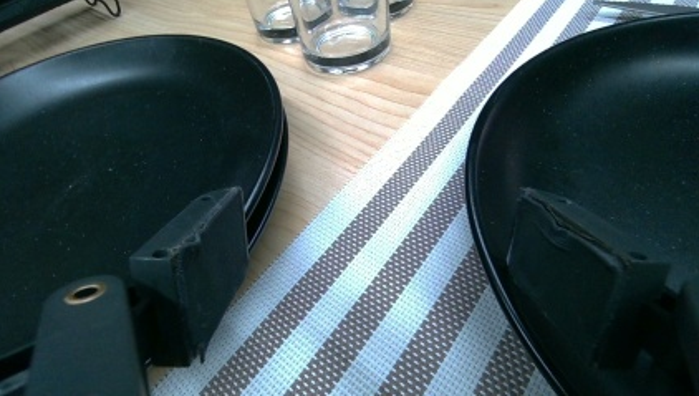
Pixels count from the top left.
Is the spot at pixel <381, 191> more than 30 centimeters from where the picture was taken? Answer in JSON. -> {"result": false}
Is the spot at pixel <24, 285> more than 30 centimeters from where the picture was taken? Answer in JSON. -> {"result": false}
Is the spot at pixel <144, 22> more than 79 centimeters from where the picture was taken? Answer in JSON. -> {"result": false}
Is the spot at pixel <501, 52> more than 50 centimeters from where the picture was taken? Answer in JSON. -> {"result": false}
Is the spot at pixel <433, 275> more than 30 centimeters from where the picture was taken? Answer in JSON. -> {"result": false}
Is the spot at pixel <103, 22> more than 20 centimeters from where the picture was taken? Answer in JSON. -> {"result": true}
